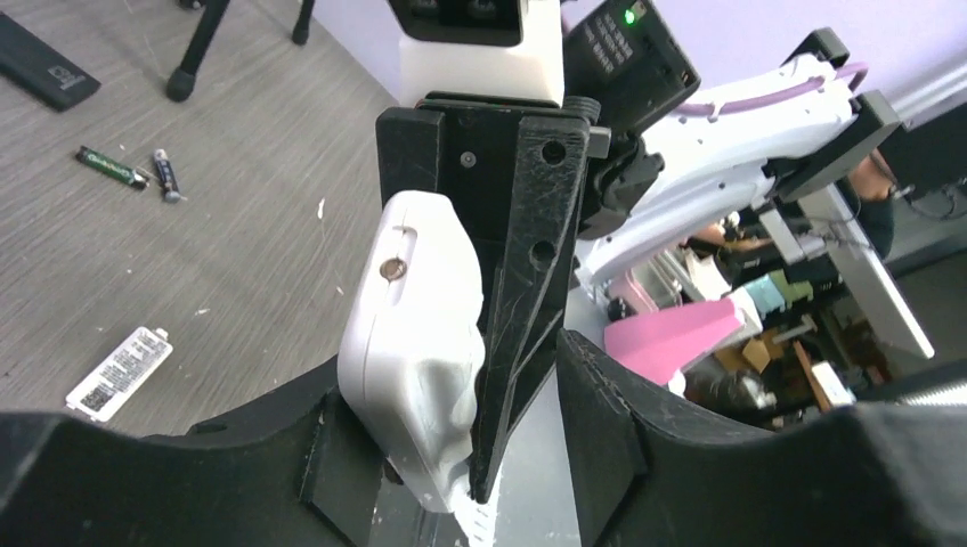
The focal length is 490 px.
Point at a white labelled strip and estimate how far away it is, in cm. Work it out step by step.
Location: (119, 374)
Edges: (104, 357), (136, 389)
Span in pixels = √((136 − 104)² + (389 − 357)²) = 45 px
True span ≈ 2.5 cm
Distance = focal length × true span / span in pixels = 490 × 2.5 / 45 = 27.2 cm
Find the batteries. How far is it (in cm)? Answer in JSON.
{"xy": [112, 168], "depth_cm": 33.7}
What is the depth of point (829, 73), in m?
0.361
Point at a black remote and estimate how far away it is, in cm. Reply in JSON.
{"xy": [45, 68], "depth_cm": 33.1}
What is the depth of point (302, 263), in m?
0.432
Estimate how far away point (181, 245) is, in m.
0.356
